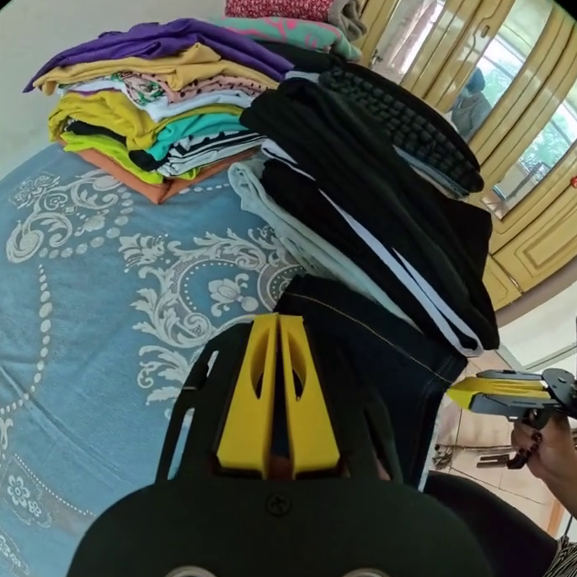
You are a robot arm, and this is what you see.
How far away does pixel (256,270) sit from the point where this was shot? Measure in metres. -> I'd say 0.353 m.
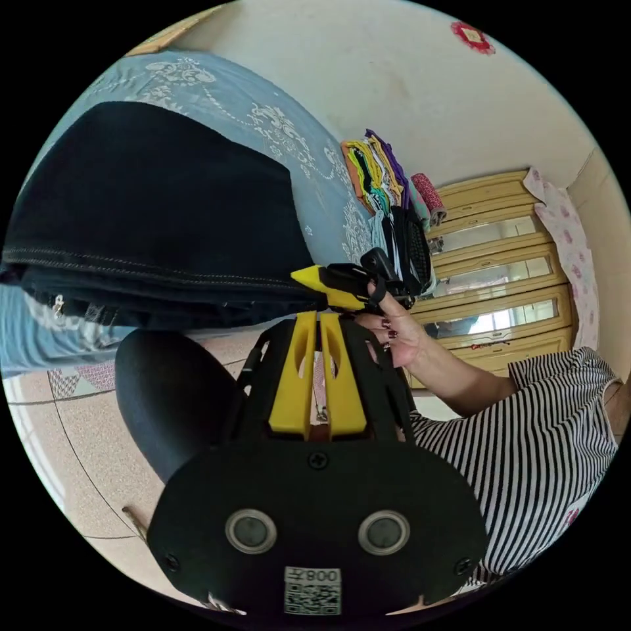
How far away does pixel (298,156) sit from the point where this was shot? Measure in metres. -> I'd say 0.477 m.
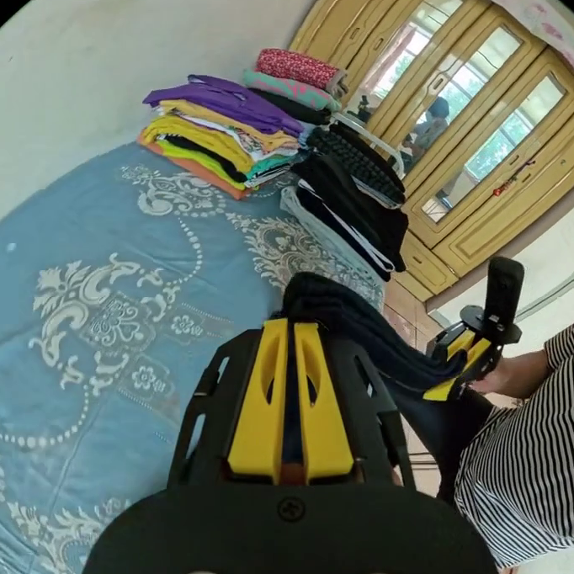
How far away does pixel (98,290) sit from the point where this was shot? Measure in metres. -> I'd say 0.413 m.
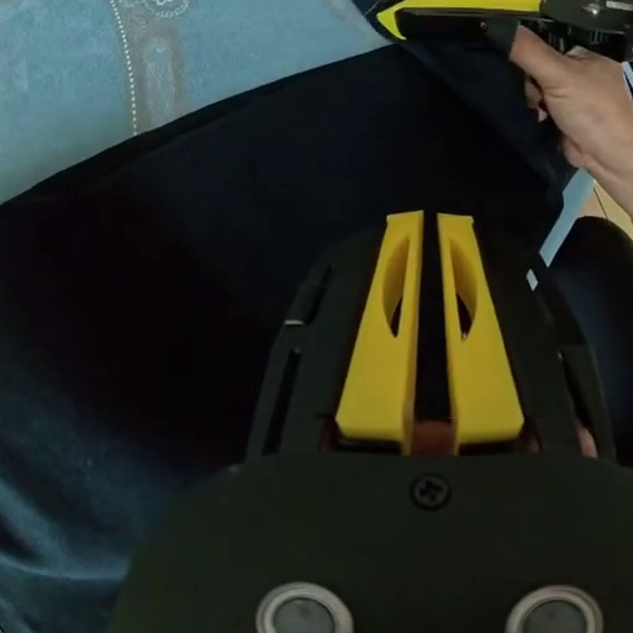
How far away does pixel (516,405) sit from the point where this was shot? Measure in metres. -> I'd say 0.064 m.
